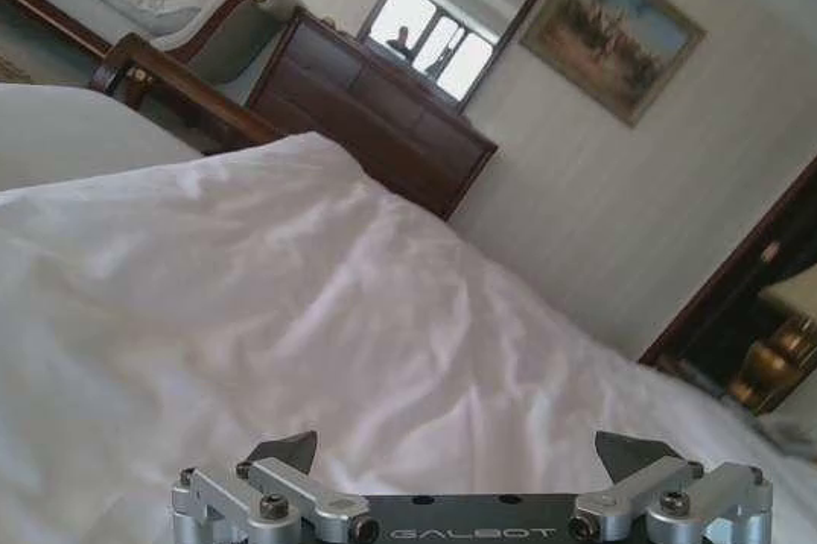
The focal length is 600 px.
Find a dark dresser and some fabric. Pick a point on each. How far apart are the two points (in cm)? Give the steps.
Dark dresser: at (323, 84), depth ~ 287.4 cm
Fabric: at (137, 324), depth ~ 43.4 cm
Difference in the image plane ~ 110.9 cm
Depth difference = 287.4 - 43.4 = 244.0 cm
Total distance = sqrt(difference in the image plane**2 + depth difference**2) = sqrt(110.9**2 + 244.0**2) = 268.0 cm
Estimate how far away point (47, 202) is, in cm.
47.0
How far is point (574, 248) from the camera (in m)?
3.561
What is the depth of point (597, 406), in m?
1.058
